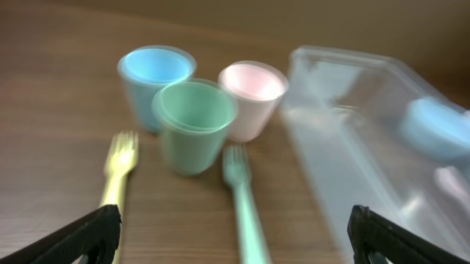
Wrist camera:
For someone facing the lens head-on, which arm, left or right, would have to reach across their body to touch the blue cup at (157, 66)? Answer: left
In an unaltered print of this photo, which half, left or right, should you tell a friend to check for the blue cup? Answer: left
